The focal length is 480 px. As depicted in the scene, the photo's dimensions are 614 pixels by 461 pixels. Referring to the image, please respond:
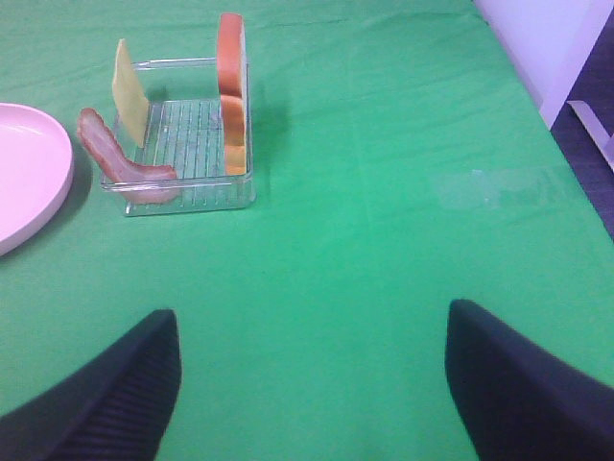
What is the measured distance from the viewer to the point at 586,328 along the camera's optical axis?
0.385 meters

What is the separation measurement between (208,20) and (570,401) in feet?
2.306

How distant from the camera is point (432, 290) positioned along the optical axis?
1.334 feet

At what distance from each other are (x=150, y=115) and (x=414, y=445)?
43.1 cm

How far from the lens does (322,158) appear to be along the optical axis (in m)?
0.508

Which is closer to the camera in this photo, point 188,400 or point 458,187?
point 188,400

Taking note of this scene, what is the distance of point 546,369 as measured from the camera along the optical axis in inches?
3.33

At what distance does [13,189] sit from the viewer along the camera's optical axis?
465 mm

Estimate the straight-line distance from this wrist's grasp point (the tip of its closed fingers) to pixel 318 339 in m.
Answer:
0.266

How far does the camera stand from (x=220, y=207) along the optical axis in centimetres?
46.2

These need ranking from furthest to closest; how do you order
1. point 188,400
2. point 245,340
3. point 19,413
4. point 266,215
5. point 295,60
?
point 295,60, point 266,215, point 245,340, point 188,400, point 19,413

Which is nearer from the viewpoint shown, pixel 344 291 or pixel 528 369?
pixel 528 369

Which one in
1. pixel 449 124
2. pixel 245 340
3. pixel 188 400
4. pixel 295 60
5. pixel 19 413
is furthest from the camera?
pixel 295 60

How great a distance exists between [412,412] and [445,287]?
0.110 meters

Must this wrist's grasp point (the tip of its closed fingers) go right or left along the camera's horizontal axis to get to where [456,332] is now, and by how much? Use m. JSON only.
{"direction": "right", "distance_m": 0.035}

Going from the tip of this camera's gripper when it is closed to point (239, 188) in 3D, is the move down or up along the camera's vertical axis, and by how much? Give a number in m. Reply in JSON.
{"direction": "up", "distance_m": 0.055}

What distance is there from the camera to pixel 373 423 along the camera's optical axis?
339 millimetres

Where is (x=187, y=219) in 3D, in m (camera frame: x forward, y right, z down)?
(0.454, -0.113, 0.006)

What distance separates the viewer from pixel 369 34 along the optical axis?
66.4 cm

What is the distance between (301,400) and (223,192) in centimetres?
20.5

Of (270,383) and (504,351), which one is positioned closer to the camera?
(504,351)

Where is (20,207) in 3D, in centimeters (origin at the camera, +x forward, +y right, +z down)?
(45.2, -26.8, -0.5)

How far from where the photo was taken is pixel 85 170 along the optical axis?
1.621 feet

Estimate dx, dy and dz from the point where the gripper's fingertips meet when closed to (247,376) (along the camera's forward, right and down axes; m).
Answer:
(0.238, -0.044, 0.090)

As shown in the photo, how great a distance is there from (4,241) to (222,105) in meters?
0.215

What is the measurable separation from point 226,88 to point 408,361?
0.874 ft

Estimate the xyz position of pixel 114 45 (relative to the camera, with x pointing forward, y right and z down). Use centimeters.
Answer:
(64.1, -25.5, -22.2)
